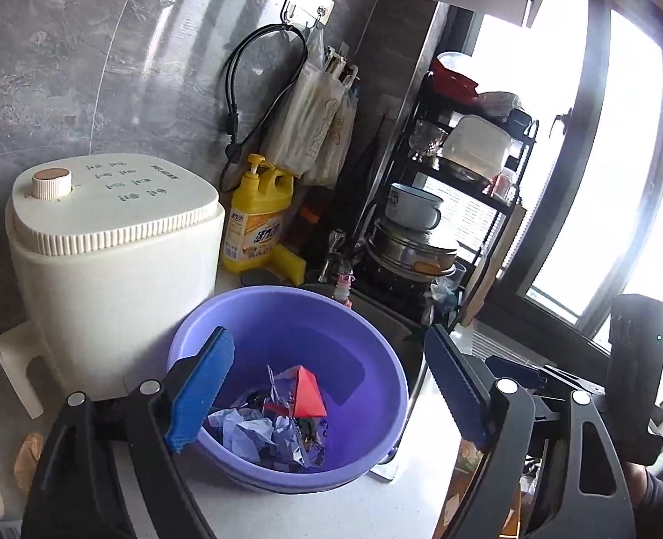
Would you say point x=240, y=277 sits under 11 in away from the camera? Answer: No
Tell me if point x=409, y=489 is beyond 20 in from the camera. Answer: No
Estimate the depth separation of point x=244, y=65 relative to point x=165, y=437. Reply in plain English. Answer: Subtracting the depth of point x=165, y=437 from that of point x=244, y=65 gives 12.4 in.
Taking depth into account, what's the distance between point x=240, y=277 and point x=198, y=333? Reply in plain English. Answer: The straight-line distance between point x=240, y=277 and point x=198, y=333 is 14.1 in.
please estimate depth for point x=349, y=182
Reply in plain English. Answer: The depth of point x=349, y=182 is 27.4 in.
Depth of point x=198, y=333 from the viewer? Reply in plain English. Answer: Point x=198, y=333 appears at a camera distance of 8.6 in.
